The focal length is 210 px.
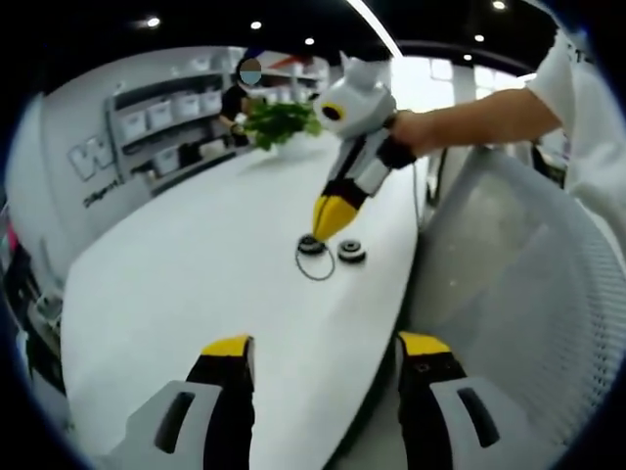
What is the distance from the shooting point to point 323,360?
0.606ft

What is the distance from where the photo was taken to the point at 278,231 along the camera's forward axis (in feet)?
1.303

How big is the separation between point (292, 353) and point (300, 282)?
10.6 cm

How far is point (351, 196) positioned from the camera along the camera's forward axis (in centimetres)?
18.9

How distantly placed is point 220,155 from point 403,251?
101.02 inches

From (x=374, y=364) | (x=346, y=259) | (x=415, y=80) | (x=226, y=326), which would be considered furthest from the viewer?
(x=415, y=80)

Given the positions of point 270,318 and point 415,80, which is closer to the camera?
point 270,318

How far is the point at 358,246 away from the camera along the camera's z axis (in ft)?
0.981

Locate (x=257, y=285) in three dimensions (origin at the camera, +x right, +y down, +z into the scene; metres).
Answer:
(-0.088, 0.064, 0.283)

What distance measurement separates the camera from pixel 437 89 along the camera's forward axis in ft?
10.555

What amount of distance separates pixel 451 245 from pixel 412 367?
235mm

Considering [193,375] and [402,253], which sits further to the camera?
[402,253]

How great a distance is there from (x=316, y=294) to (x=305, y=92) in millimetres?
4259

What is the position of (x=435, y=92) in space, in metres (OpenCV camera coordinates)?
(2.650, -3.367, 3.276)

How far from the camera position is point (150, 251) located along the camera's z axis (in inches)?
15.96

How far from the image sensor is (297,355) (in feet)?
0.631

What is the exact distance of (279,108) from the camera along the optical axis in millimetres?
754
